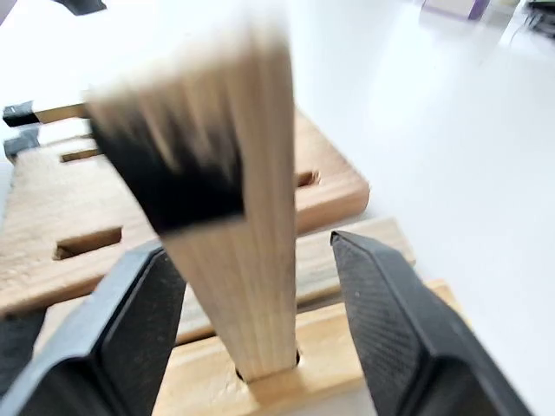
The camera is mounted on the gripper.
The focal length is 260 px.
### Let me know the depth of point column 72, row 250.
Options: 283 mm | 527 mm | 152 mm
152 mm

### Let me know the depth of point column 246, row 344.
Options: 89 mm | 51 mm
89 mm

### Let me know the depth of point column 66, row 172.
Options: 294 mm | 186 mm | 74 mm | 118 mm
186 mm

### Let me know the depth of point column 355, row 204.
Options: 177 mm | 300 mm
177 mm

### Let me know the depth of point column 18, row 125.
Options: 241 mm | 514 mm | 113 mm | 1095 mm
241 mm

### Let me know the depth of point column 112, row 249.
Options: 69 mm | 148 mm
148 mm

